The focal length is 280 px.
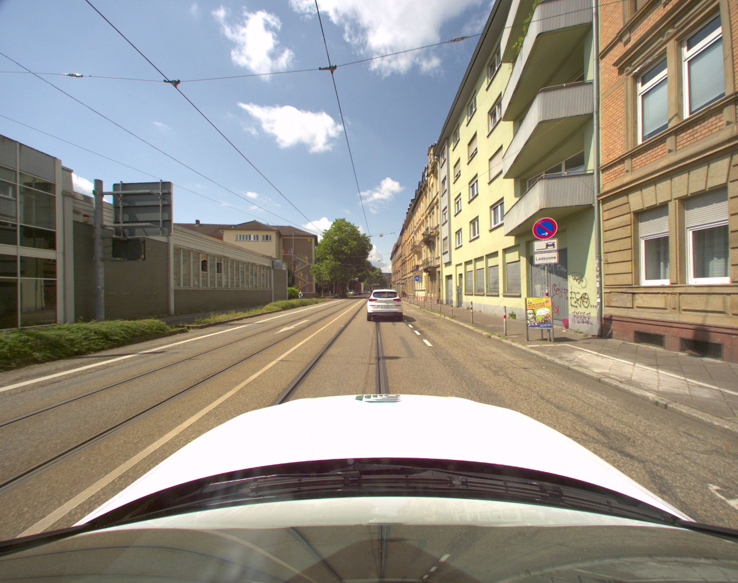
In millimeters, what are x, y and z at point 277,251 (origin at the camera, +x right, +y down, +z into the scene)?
(-20591, -8134, 58842)

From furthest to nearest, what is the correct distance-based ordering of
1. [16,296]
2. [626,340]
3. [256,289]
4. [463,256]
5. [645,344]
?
[256,289] > [463,256] > [16,296] > [626,340] > [645,344]

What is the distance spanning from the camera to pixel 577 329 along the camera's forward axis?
9196mm

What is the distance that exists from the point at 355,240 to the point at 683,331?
54.6m

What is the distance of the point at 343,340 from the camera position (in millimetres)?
8696

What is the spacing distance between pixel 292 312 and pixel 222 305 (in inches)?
301

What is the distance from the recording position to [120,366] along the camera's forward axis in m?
5.84

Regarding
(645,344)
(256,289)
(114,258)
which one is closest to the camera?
(645,344)

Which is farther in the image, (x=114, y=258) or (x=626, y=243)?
(x=114, y=258)

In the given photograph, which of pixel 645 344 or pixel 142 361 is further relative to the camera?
pixel 645 344

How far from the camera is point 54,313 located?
1169 centimetres

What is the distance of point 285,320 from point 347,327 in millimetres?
4648

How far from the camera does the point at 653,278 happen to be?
23.8 ft

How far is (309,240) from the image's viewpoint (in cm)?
6238

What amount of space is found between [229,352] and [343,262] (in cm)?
5093

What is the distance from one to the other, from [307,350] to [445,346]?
3727 millimetres

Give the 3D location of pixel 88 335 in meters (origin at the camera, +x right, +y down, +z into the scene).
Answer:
(-8.06, 1.27, 7.80)

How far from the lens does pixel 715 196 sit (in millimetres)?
5633

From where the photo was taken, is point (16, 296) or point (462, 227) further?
point (462, 227)

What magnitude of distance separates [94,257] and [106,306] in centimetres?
238

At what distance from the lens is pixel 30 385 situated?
4.79 m

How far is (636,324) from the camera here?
281 inches

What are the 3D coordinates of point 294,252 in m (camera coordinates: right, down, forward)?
(-17.71, -8.23, 61.69)
